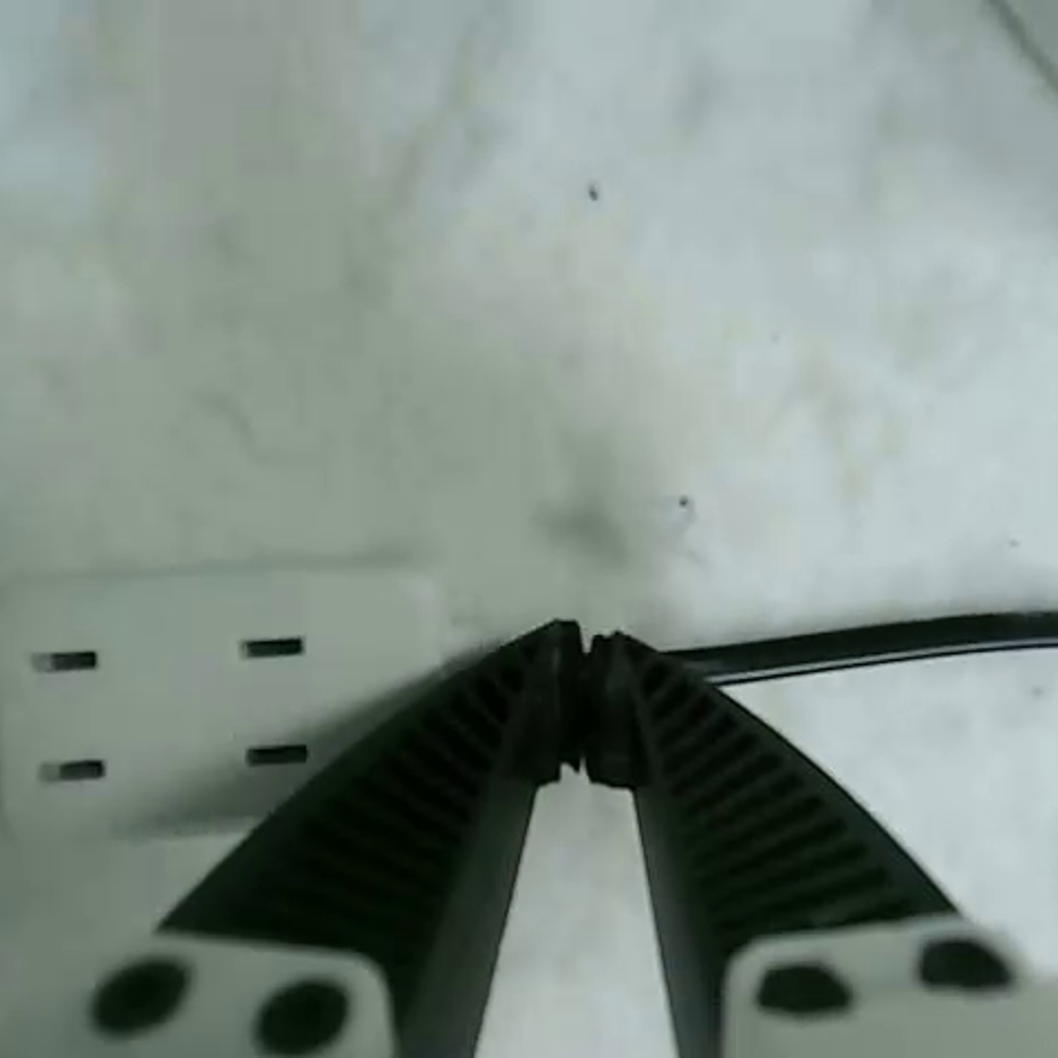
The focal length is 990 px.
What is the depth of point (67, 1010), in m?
0.070
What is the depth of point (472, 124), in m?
0.125
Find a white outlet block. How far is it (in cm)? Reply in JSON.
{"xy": [208, 695], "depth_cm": 12.6}
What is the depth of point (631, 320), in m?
0.126
